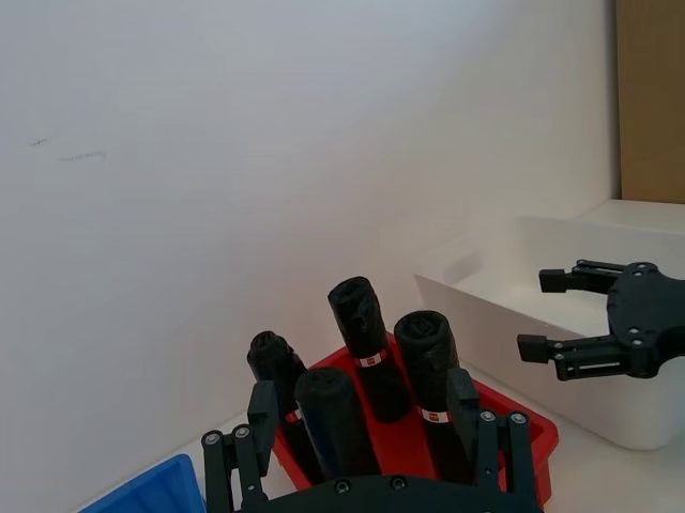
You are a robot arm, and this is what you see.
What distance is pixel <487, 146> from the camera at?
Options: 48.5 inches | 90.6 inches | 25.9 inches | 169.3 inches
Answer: 25.9 inches
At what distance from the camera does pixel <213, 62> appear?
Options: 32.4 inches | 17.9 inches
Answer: 17.9 inches
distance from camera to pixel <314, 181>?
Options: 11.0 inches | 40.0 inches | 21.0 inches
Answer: 21.0 inches
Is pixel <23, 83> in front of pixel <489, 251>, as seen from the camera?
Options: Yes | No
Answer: Yes
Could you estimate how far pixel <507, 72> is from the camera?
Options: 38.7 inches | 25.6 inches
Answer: 25.6 inches
